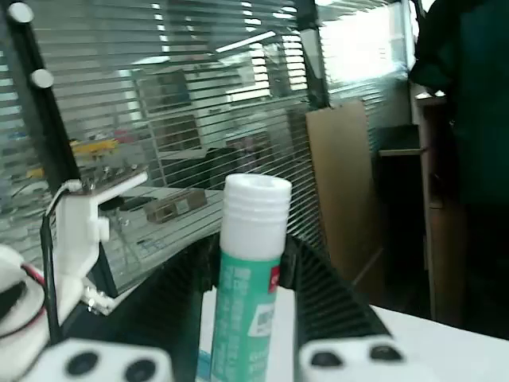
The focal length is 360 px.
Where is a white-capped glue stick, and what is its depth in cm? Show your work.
Position in the image: (253, 263)
Edges: (218, 276), (278, 281)
Apparent span = √((278 - 218)² + (281 - 276)²) = 60 px
Actual span ≈ 2.0 cm
Depth = focal length · actual span / apparent span = 360 · 2.0 / 60 = 12.0 cm
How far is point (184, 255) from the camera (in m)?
0.114
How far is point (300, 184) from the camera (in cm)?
122.7
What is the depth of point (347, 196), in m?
1.372
